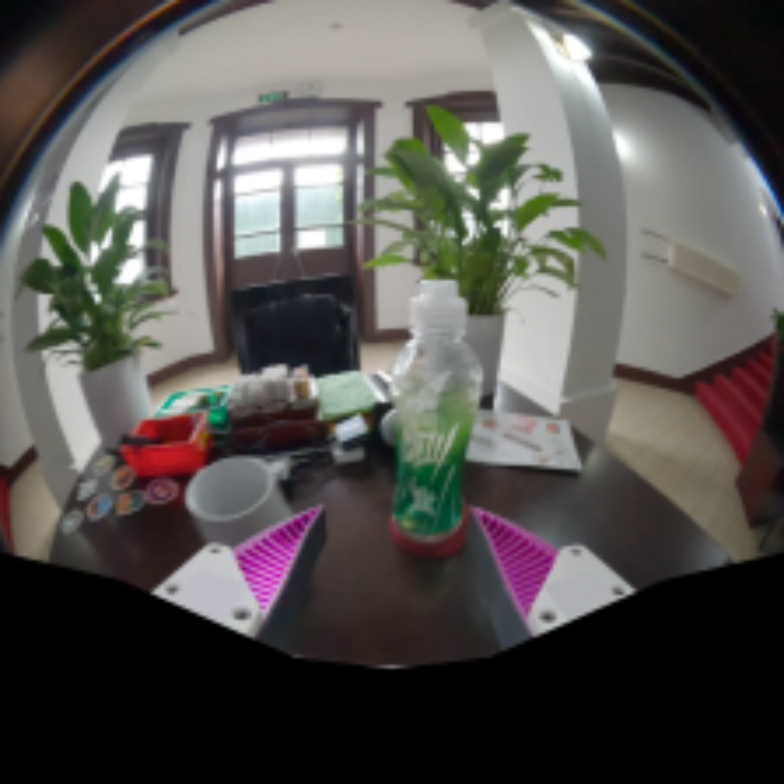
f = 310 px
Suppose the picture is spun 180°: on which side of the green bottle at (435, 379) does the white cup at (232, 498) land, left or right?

right

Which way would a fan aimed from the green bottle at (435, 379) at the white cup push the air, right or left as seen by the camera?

left

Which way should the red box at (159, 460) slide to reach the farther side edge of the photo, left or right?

right

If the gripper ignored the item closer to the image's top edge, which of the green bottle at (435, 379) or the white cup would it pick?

the white cup

